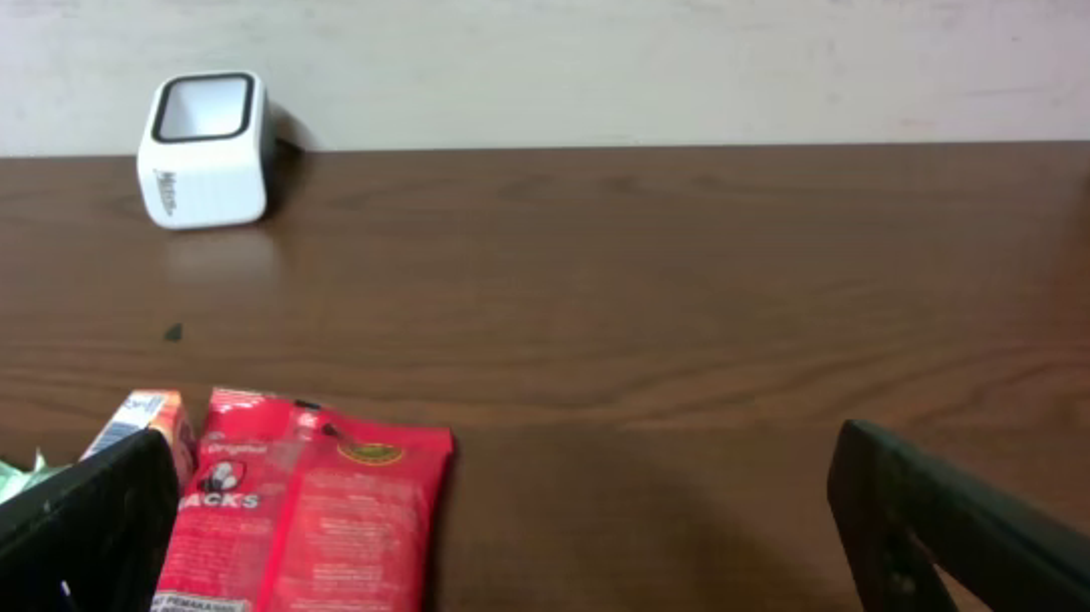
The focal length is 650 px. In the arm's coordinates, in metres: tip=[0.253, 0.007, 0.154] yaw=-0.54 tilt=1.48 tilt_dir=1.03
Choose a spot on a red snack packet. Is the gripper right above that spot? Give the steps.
Red snack packet: pixel (308, 500)
Where the gripper would land: below the image
Gap right in the image ≈ -0.074 m
Gap up in the image ≈ 0.098 m
Image right, in the arm's axes = (cos(yaw), sin(yaw)) = (cos(-0.54), sin(-0.54)) = (0.858, -0.514)
Image up, in the arm's axes = (-sin(yaw), cos(yaw)) = (0.514, 0.858)
Move = gap right * image right + gap up * image up = -0.074 * (0.858, -0.514) + 0.098 * (0.514, 0.858) = (-0.013, 0.122) m
Goal = tip + move = (0.253, 0.007) + (-0.013, 0.122) = (0.240, 0.129) m
Distance to move = sqrt((-0.013)^2 + 0.122^2) = 0.123 m
Lined up (within 0.02 m)? 0.123 >= 0.02, so no
